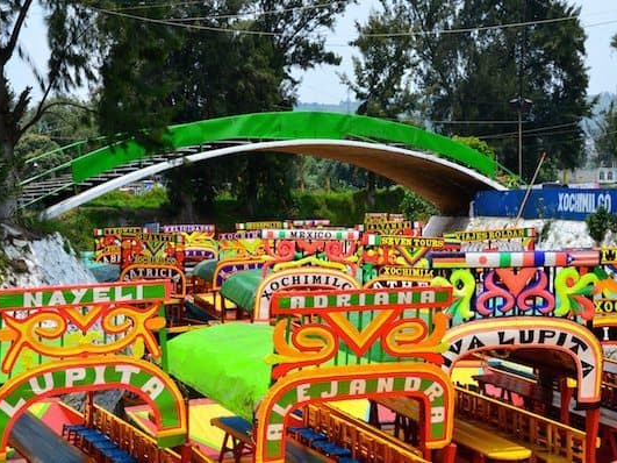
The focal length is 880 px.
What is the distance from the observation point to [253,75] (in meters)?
45.5

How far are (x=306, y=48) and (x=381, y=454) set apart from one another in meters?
47.2

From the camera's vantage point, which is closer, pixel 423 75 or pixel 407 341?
pixel 407 341

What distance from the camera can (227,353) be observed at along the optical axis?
844 centimetres

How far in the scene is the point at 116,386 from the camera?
6634 millimetres

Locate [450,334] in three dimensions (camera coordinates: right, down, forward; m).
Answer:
(1.20, 0.87, 7.50)

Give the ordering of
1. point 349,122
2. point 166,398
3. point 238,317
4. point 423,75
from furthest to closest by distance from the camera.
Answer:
point 423,75 > point 349,122 > point 238,317 > point 166,398

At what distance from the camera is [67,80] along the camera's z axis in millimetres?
19052

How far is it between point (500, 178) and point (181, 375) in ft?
117

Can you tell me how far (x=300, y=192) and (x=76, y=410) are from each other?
4566cm

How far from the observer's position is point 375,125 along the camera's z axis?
3710 cm

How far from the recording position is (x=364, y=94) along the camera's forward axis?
191 feet

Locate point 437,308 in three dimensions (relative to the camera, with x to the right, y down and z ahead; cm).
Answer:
(103, 62, 706)

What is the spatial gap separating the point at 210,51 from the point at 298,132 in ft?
37.2

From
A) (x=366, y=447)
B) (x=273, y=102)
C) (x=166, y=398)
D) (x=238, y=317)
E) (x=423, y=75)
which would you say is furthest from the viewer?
(x=423, y=75)

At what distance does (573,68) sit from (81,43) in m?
50.4

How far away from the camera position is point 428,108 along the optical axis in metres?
65.2

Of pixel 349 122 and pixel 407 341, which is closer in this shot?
pixel 407 341

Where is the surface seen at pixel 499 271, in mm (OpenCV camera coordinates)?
(1658, 349, 7695)

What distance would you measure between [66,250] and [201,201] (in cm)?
2881

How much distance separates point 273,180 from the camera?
160 feet

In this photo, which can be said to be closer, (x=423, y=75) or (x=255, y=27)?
(x=255, y=27)

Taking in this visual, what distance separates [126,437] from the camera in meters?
8.98
